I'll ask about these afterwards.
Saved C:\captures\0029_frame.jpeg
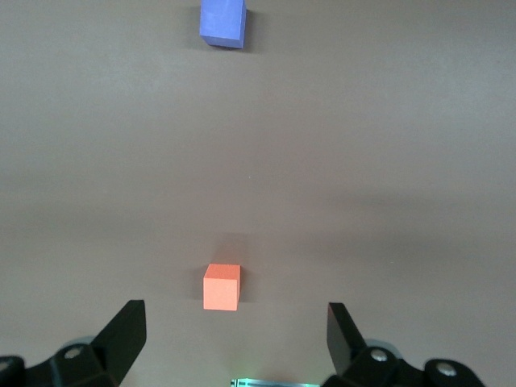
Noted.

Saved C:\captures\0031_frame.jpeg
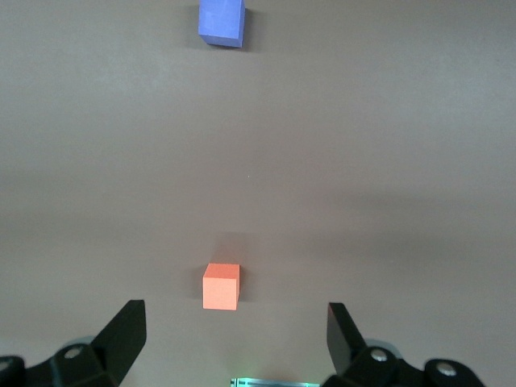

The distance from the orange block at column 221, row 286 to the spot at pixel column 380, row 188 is 33.7 centimeters.
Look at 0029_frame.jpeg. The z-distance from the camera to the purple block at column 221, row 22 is 44.7 centimeters.
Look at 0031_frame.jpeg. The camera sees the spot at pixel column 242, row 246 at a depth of 59.9 centimeters.
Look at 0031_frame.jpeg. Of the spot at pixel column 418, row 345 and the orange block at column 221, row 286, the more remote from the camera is the spot at pixel column 418, row 345.
